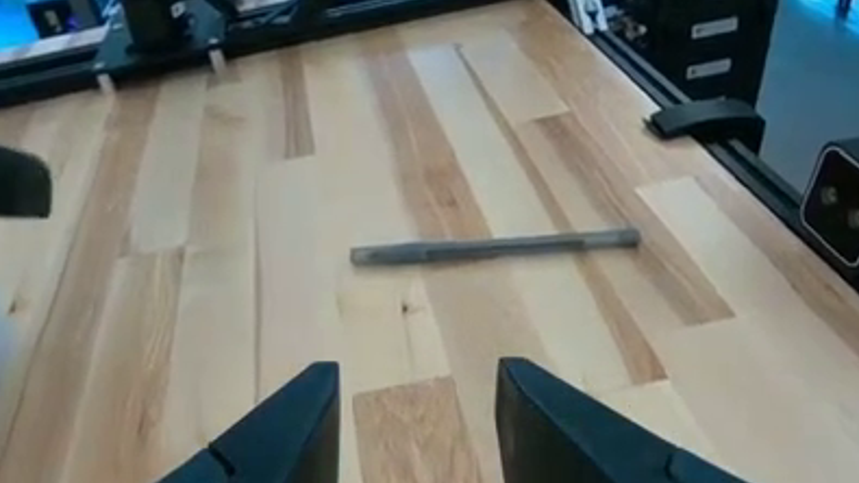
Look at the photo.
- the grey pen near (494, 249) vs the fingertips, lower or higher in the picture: Higher
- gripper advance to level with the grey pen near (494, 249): 26.8 cm
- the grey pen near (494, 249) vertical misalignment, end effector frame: Down: 6.3 cm
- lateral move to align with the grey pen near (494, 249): Right: 6.3 cm
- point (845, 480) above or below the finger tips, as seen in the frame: Below
